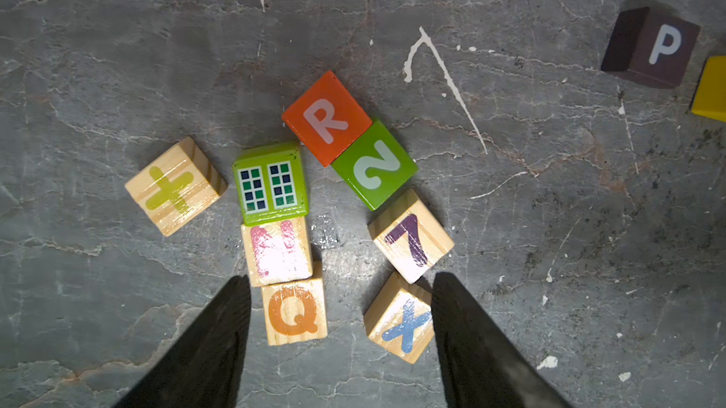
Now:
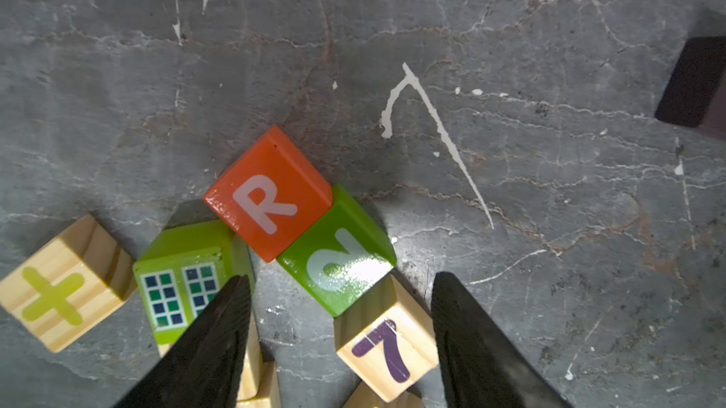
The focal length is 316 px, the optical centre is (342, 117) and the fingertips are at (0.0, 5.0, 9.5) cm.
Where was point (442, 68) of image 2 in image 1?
[447, 31]
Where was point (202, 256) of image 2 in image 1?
[282, 156]
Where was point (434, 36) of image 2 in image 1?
[442, 7]
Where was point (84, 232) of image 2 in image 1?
[190, 146]
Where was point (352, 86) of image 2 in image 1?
[384, 43]
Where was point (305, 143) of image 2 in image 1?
[349, 85]
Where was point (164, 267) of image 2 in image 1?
[255, 164]
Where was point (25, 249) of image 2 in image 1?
[139, 164]
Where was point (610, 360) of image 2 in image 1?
[580, 265]
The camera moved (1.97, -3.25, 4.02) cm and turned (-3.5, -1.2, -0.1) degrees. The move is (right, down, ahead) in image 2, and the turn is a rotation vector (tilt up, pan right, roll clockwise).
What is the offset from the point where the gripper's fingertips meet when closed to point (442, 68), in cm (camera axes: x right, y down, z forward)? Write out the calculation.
Match in image 1: (447, 31)
Lens distortion: small, but non-square pixels can throw off triangulation
Depth by eye ≈ 11.0 cm
Right of the camera = (x - centre x) * depth / focal length = (442 - 342) * 11.0 / 316 = 3.5 cm
Down from the camera = (y - centre y) * depth / focal length = (68 - 117) * 11.0 / 316 = -1.7 cm
Offset = (right, down, depth) - fingertips = (3.5, -1.7, 11.0) - (0.0, 5.0, 9.5) = (3.5, -6.7, 1.5) cm
Would closing now pinch that exact spot? no
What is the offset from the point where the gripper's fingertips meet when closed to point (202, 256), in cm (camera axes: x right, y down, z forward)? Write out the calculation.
Match in image 1: (282, 156)
Lens distortion: small
With the camera's turn undone = (282, 156) rotated by (3.5, 1.2, 0.1) degrees = (289, 136)
Parallax in y = 136 - 256 = -120 px
Pixels from centre = 136 - 117 = 19 px
Depth = (focal length * move down - pixels from centre * move ahead) / parallax = (316 * (-3.25) - 19 * 4.02) / (-120) = (-1027 - 76.38) / (-120) = -1103.38 / (-120) = 9.2 cm
Right of the camera ≈ -4.1 cm
Down from the camera ≈ 3.8 cm
Offset = (right, down, depth) - fingertips = (-4.1, 3.8, 9.2) - (0.0, 5.0, 9.5) = (-4.1, -1.2, -0.3) cm
Would closing now pinch that exact spot? maybe
